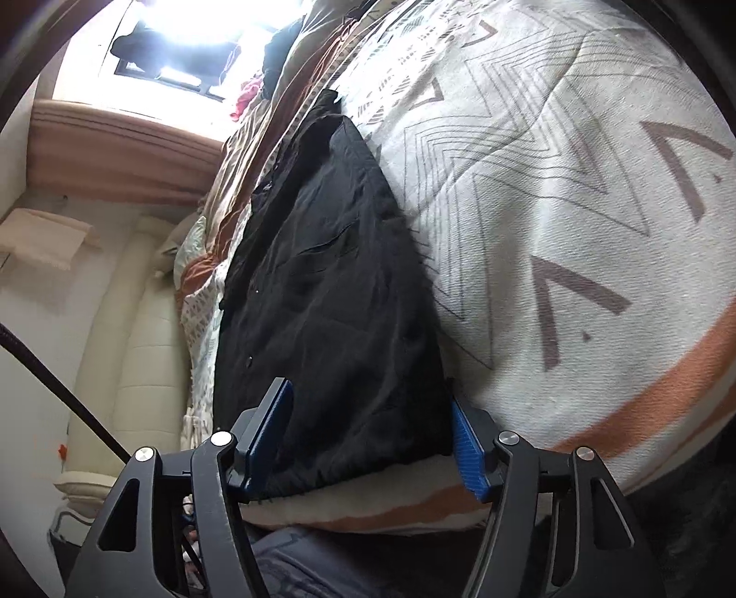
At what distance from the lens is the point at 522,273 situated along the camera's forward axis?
4.24 inches

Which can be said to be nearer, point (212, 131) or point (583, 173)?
point (583, 173)

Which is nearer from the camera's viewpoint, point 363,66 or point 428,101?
point 428,101

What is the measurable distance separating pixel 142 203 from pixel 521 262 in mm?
2185

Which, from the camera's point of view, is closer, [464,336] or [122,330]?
[464,336]

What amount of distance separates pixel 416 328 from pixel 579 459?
0.089 meters

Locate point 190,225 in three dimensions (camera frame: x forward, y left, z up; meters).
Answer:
(1.423, 1.028, 0.526)

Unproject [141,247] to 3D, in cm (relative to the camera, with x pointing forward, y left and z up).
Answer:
(144.4, 146.6, 44.2)

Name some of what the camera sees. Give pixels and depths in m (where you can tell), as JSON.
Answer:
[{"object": "brown blanket", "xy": [296, 102]}, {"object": "cream sofa", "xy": [137, 346], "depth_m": 1.091}, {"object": "curtain", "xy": [115, 151]}]

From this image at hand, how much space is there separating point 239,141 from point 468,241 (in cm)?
153.8

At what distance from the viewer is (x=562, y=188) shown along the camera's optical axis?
0.309 ft

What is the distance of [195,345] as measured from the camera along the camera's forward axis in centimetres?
102.2

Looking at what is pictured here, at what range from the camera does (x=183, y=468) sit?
6.5 cm

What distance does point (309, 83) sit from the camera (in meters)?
0.688

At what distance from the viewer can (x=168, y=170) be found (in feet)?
4.317

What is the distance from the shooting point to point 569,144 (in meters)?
0.091

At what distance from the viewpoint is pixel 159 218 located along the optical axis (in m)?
1.581

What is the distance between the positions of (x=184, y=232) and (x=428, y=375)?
1.722 m
